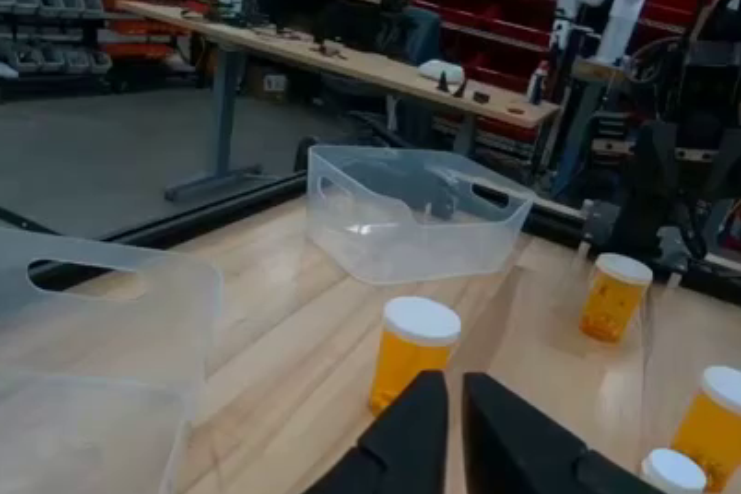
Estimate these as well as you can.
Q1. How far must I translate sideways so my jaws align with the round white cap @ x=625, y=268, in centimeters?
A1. Right 17.1 cm

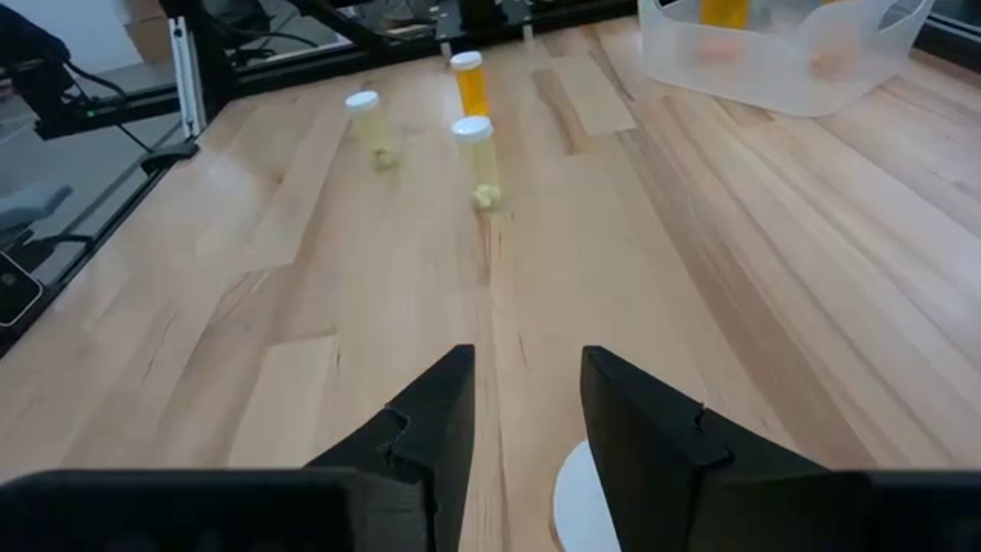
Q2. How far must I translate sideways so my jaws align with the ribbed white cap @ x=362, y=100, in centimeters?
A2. Left 11.2 cm

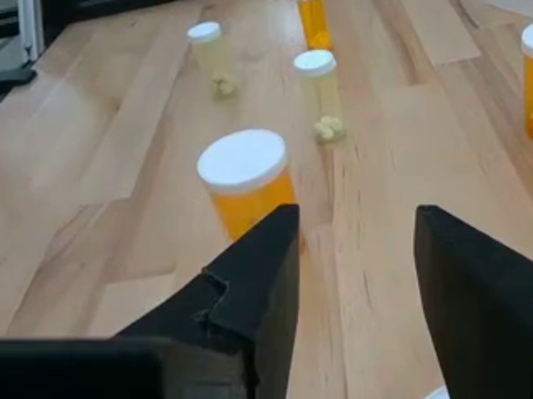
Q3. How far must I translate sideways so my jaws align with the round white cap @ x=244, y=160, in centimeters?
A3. Left 4.6 cm

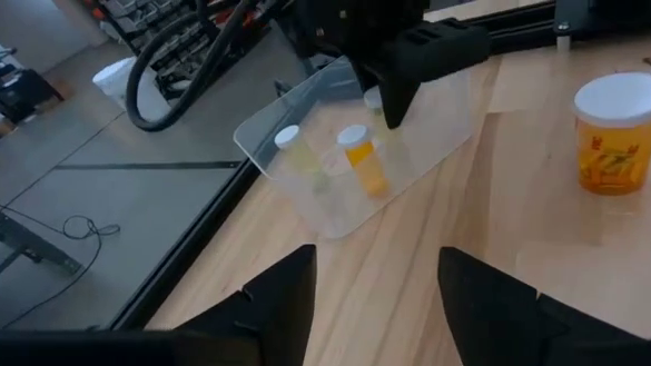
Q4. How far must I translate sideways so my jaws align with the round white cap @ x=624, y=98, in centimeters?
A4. Right 14.5 cm

